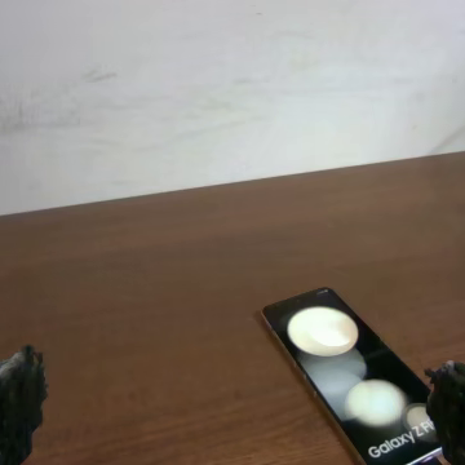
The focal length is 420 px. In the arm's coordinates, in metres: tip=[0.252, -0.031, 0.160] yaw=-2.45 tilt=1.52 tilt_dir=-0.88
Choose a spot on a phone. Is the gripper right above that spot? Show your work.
Phone: pixel (370, 392)
Going straight down, the gripper lands: below the picture
Error right in the picture ≈ 0.072 m
Error up in the picture ≈ 0.130 m
Picture right, in the arm's axes = (cos(yaw), sin(yaw)) = (cos(-2.45), sin(-2.45)) = (-0.770, -0.638)
Picture up, in the arm's axes = (-sin(yaw), cos(yaw)) = (0.638, -0.770)
Move = error right × picture right + error up × picture up = 0.072 × (-0.770, -0.638) + 0.130 × (0.638, -0.770) = (0.028, -0.146) m
Goal = tip + move = (0.252, -0.031) + (0.028, -0.146) = (0.280, -0.177) m
Length of the move = √(0.028² + (-0.146)²) = 0.149 m
Lined up (within 0.02 m)? 0.149 ≥ 0.02, so no
